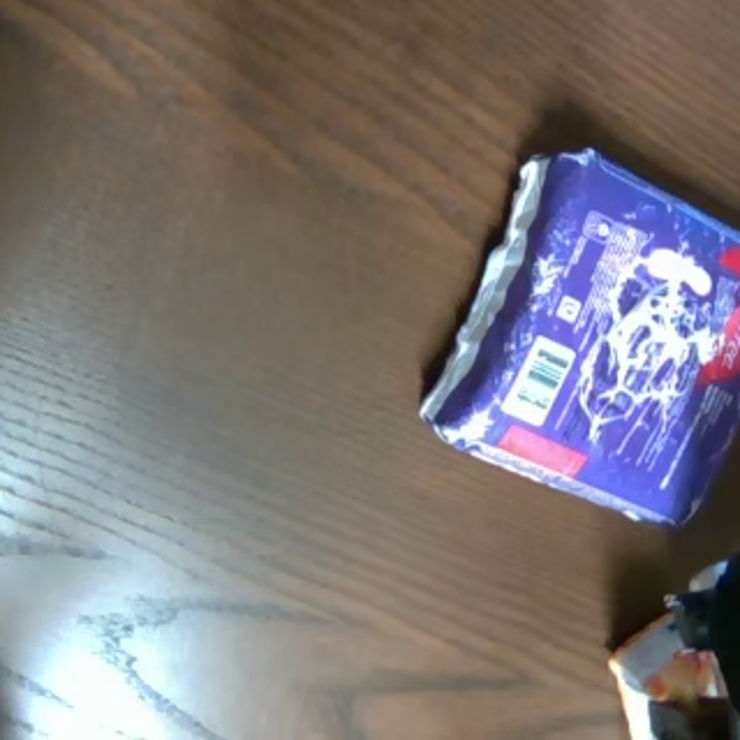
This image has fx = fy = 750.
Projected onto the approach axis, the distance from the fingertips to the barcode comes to 18.5 centimeters.
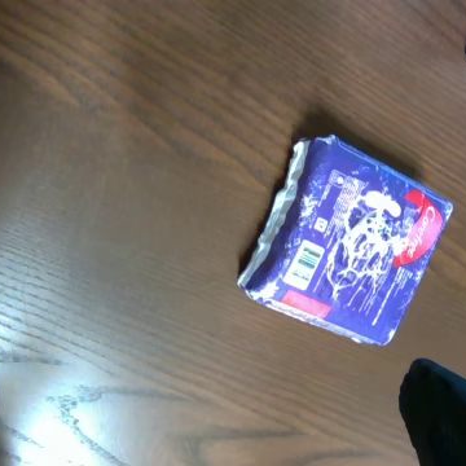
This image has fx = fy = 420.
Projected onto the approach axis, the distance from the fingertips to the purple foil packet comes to 20.2 centimeters.
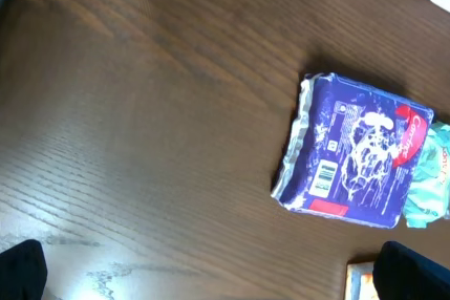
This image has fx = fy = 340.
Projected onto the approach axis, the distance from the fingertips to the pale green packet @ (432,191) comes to 22.0 centimeters.
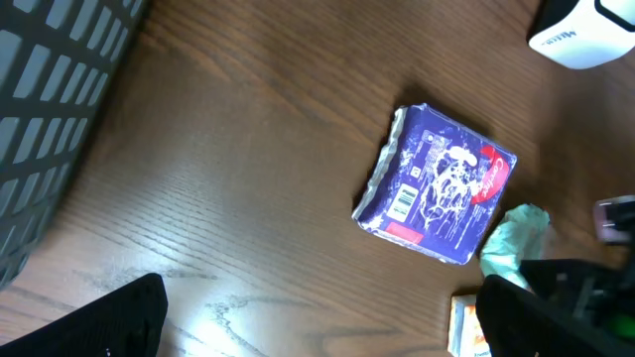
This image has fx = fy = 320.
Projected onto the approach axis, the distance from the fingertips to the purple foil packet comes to 18.9 centimeters.
